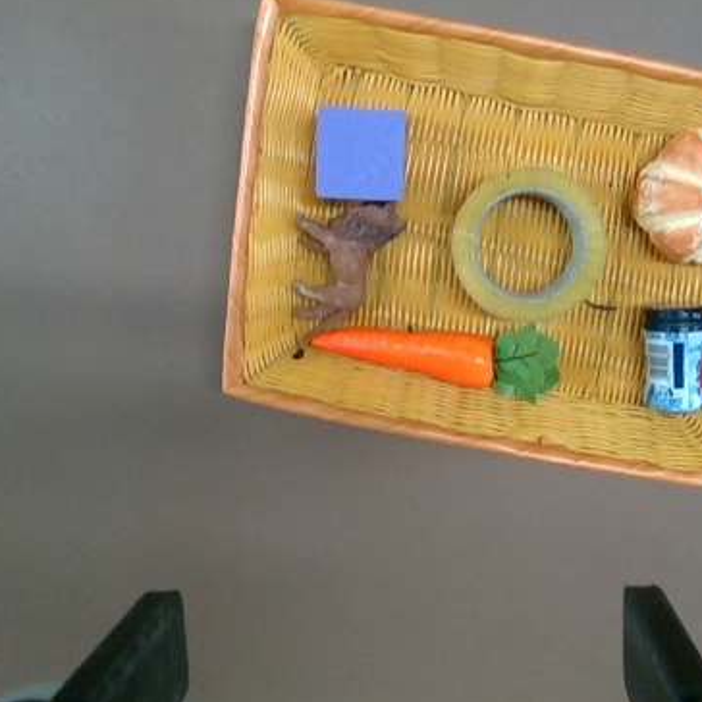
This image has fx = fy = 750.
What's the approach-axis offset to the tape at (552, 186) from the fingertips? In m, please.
0.384 metres.
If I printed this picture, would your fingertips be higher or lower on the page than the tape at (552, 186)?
Lower.
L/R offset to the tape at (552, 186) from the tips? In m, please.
Right 0.083 metres.
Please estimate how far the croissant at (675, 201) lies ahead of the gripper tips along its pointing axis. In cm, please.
37.7 centimetres.
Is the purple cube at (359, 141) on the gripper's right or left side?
Left.
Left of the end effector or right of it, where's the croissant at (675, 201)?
Right.
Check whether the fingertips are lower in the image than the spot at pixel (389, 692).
No.
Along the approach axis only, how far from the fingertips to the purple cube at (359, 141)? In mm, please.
361 millimetres.
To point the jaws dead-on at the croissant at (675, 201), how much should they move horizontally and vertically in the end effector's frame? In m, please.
Right 0.170 metres / up 0.107 metres.
